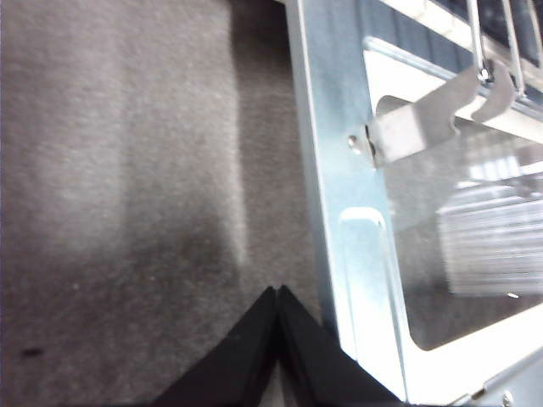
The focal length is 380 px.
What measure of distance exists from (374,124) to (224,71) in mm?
69

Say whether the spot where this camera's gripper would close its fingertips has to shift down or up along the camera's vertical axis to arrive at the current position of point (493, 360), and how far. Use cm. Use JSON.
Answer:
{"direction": "down", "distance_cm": 3.1}

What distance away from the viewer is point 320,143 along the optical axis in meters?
0.104

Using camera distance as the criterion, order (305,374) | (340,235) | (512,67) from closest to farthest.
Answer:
(305,374)
(340,235)
(512,67)

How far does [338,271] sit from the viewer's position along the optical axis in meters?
0.099

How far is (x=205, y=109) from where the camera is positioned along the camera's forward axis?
5.74 inches

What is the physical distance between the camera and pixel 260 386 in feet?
0.287

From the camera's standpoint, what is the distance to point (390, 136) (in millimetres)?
115

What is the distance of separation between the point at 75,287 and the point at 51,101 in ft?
0.178

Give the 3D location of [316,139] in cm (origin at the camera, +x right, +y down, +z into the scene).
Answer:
(1.0, -1.7, 10.3)

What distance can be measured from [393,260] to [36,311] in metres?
0.098

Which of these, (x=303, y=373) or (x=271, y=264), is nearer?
(x=303, y=373)

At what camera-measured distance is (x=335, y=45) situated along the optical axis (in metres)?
0.117

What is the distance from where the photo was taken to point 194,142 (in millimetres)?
140

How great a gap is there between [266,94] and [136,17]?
5.7cm

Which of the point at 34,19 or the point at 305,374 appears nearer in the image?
the point at 305,374

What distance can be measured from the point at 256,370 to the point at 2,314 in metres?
0.066

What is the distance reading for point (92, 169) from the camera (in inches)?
4.59

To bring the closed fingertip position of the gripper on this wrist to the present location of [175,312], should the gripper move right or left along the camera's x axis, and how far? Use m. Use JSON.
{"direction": "left", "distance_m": 0.034}

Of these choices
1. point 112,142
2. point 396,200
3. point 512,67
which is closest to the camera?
point 112,142

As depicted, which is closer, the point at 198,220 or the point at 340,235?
the point at 340,235

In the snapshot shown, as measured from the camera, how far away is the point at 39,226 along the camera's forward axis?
0.105m

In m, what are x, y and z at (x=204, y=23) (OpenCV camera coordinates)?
(-0.029, -0.071, 0.153)

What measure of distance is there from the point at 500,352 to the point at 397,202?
0.244ft

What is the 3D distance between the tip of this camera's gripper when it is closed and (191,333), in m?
0.032

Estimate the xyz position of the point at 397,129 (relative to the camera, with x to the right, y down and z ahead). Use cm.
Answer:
(3.5, -2.2, 11.4)

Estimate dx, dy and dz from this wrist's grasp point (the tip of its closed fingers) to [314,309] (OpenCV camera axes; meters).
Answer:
(0.014, 0.014, 0.037)
